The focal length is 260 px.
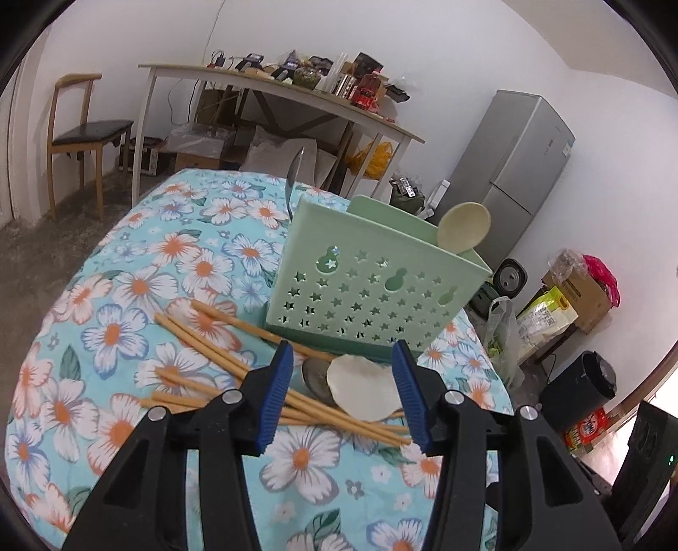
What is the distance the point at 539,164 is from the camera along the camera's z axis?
1.373 metres

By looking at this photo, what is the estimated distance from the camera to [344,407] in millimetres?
189

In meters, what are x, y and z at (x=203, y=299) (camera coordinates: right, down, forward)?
(-0.124, 0.012, 0.215)

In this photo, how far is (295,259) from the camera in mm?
184

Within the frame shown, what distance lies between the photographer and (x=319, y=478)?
14.9cm

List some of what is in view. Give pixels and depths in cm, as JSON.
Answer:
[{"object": "white ceramic spoon", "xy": [364, 392], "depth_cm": 21.4}, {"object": "green perforated utensil holder", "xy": [373, 293], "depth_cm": 20.9}, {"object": "fridge", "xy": [512, 170], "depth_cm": 143.3}, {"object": "metal spoon bowl", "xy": [315, 375], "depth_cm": 19.7}, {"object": "cluttered side table", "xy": [275, 89], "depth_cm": 69.5}, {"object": "cream spoon", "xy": [464, 227], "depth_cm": 22.1}]

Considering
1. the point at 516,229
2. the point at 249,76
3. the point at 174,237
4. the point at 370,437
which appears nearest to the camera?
the point at 370,437

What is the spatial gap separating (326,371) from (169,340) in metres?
0.133

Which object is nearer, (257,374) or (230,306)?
(257,374)

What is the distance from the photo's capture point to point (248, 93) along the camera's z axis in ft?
4.769

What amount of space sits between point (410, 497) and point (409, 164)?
7.514 ft

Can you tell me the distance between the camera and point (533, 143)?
1.271m

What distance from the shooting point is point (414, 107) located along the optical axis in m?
1.699

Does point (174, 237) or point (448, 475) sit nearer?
point (448, 475)

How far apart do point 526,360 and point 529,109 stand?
176.4 cm

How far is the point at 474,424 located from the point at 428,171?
7.770 ft

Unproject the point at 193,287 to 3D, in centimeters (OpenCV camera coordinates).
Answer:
(-13.6, 0.2, 21.6)

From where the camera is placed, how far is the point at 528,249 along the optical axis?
177.0cm
